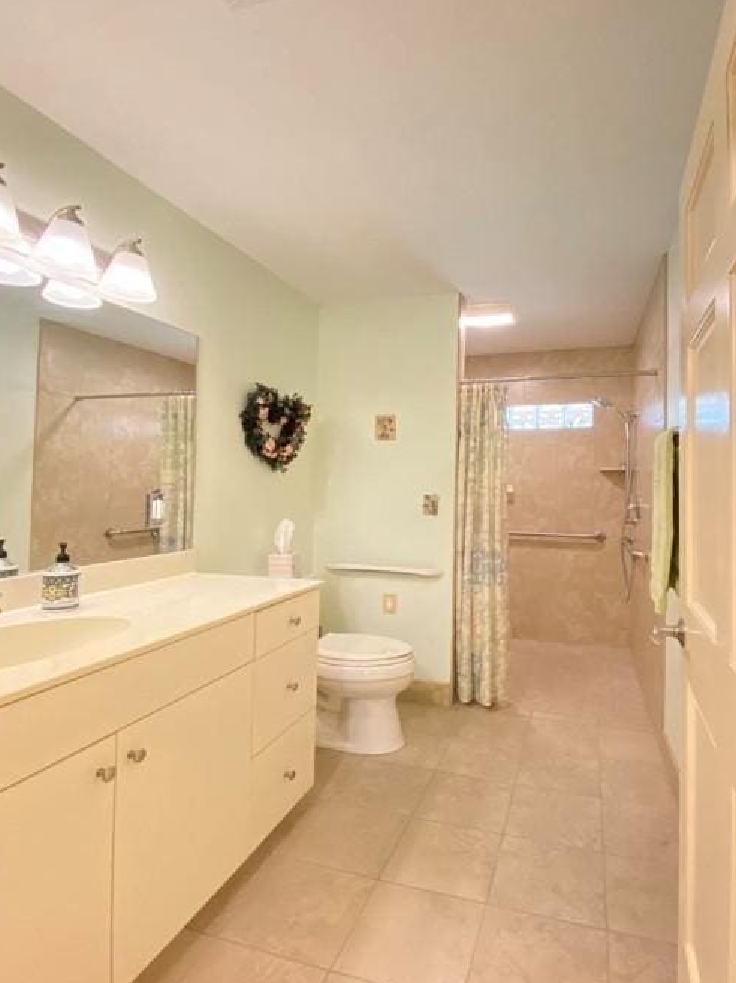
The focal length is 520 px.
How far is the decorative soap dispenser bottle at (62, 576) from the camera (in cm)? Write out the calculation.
Edge pixels: (62, 541), (62, 610)
True size ≈ 19.2 cm
Size in the image = 610 − 541 = 69 px
Distance from the camera = focal length × true size ÷ size in the image = 520 × 19.2 ÷ 69 = 144.7 cm
